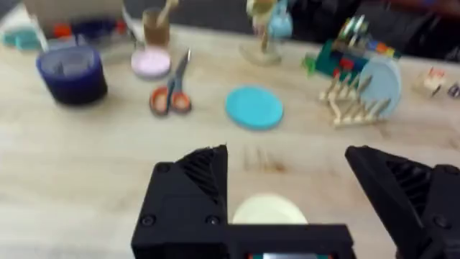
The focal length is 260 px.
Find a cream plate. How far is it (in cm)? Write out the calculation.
Location: (268, 211)
Opposite edges: (236, 208), (299, 208)
Size in the image = 299 - 236 = 63 px
Real size ≈ 9.8 cm
Depth = focal length * real size / size in the image = 260 * 9.8 / 63 = 40.4 cm
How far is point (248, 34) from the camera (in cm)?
231.3
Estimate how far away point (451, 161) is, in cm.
50.4
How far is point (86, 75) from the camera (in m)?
0.43
